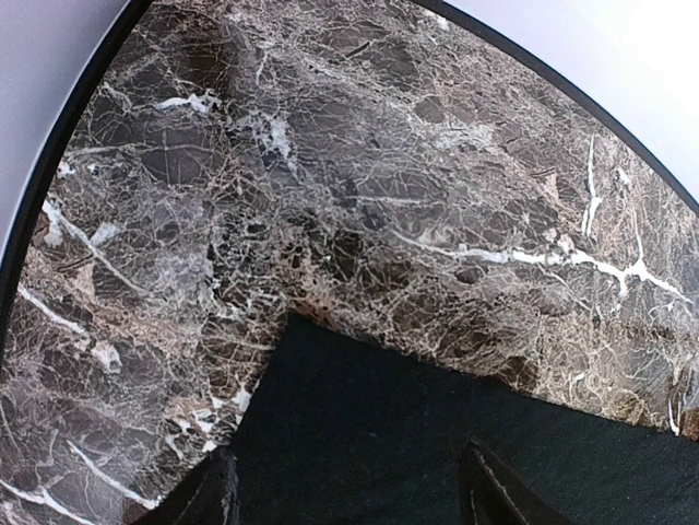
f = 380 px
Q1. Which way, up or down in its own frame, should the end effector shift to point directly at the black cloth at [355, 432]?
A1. Down

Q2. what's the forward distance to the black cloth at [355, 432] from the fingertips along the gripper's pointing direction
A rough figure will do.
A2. Roughly 0.06 metres

